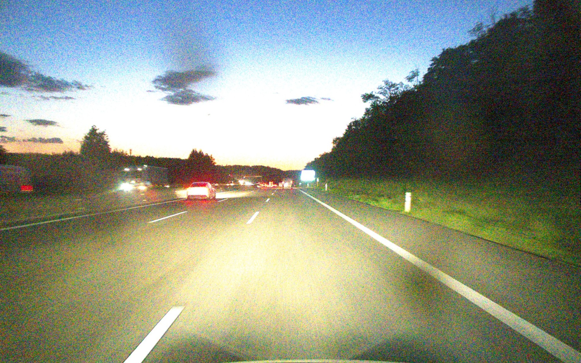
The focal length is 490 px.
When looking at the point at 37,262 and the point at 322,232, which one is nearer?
the point at 37,262

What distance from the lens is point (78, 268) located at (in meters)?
8.32

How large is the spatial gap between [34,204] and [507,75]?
142 ft

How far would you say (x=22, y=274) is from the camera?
774 centimetres

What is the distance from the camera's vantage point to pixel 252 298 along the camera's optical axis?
251 inches

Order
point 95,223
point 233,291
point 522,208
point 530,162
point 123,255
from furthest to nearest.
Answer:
1. point 530,162
2. point 522,208
3. point 95,223
4. point 123,255
5. point 233,291

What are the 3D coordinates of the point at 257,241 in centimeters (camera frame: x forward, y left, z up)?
(1221, 96, -150)

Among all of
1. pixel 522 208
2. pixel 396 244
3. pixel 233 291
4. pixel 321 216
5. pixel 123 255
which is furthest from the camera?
pixel 321 216

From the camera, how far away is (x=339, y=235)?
13.9 meters

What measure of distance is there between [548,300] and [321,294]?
303 centimetres

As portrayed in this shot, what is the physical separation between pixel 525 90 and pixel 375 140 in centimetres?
3278

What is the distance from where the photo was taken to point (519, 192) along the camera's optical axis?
71.4ft

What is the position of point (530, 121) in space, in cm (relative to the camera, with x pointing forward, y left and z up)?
(2839, -1364, 319)

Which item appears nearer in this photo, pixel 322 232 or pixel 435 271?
pixel 435 271

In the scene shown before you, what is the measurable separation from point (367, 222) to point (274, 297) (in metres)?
12.2

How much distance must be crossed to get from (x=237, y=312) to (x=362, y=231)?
31.7 ft

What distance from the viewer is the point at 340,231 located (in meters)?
14.9

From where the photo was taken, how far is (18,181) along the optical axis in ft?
108

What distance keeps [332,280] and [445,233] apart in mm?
8177

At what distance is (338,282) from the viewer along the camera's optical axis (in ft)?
24.4

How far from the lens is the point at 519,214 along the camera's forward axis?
18153mm

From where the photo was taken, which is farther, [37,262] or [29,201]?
[29,201]

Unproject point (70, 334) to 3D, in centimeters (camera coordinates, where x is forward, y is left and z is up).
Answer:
(479, 221, -146)
